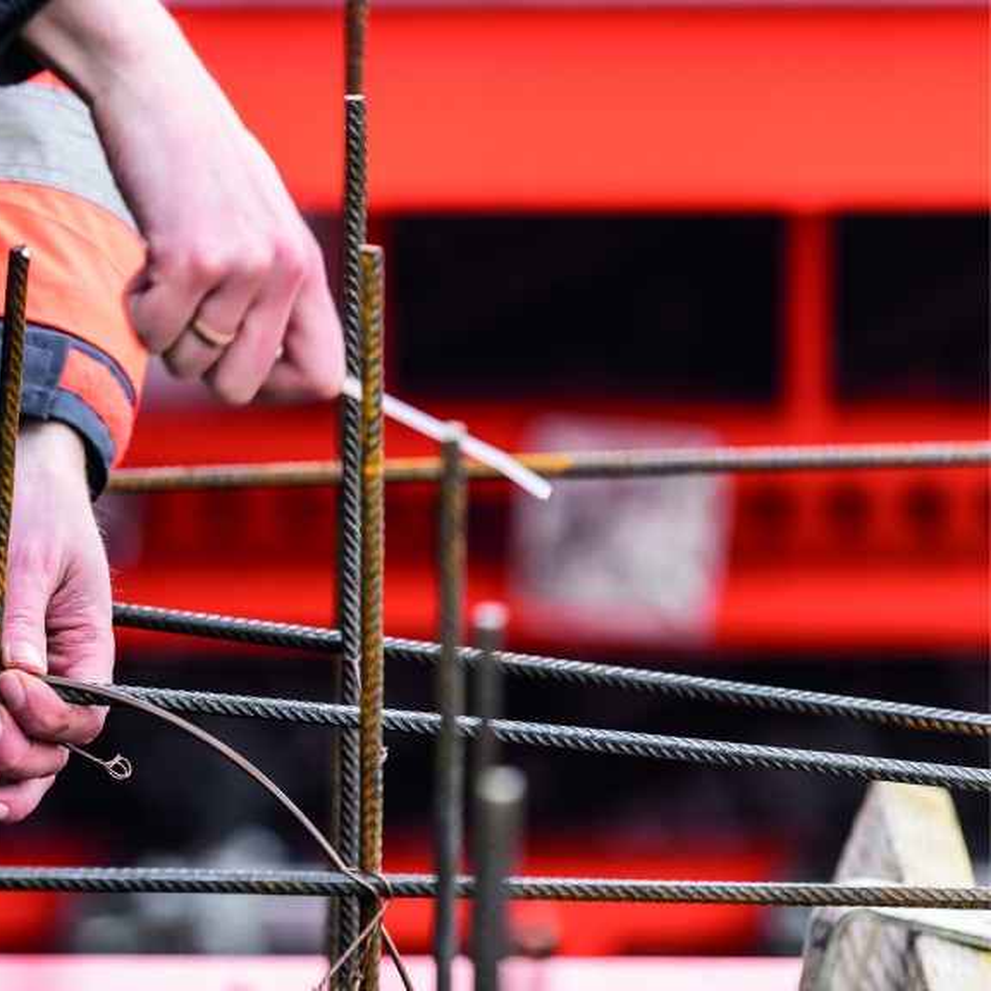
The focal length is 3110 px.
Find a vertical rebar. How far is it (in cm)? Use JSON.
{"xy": [348, 541], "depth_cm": 123.2}
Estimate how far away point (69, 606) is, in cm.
131.6
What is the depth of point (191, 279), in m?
1.19
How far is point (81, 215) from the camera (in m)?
1.41
